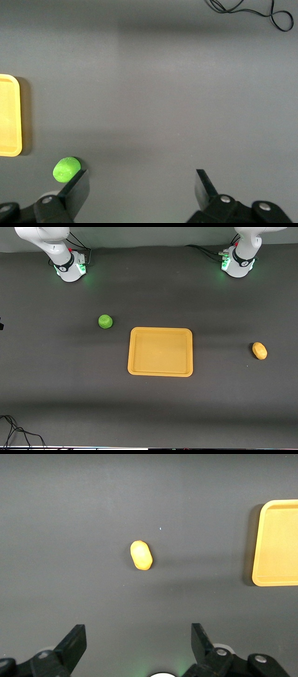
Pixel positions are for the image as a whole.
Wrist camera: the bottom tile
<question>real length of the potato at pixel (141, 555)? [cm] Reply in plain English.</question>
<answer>About 10 cm, I think.</answer>
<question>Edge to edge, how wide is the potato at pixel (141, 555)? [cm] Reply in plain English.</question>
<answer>About 6 cm.</answer>
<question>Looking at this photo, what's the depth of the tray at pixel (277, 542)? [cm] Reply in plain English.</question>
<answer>57 cm from the camera.</answer>
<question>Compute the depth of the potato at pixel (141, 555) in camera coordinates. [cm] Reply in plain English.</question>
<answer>53 cm, roughly.</answer>
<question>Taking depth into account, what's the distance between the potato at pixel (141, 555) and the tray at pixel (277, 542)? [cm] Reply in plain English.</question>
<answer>Around 43 cm, point to point.</answer>
